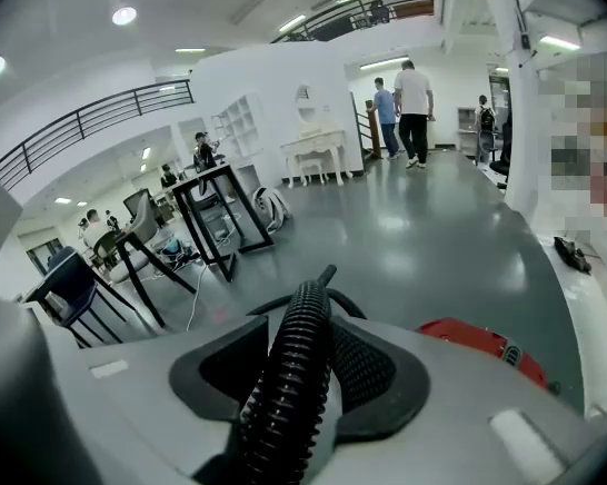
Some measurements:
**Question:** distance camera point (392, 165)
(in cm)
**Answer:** 266.4 centimeters.

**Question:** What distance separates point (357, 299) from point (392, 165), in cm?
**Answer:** 283.2 centimeters.

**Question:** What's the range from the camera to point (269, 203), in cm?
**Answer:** 156.1 centimeters.

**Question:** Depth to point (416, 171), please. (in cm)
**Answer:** 215.3 centimeters.

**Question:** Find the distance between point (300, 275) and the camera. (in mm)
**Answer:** 1070 millimeters.

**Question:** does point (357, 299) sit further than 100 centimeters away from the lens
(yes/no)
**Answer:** No.

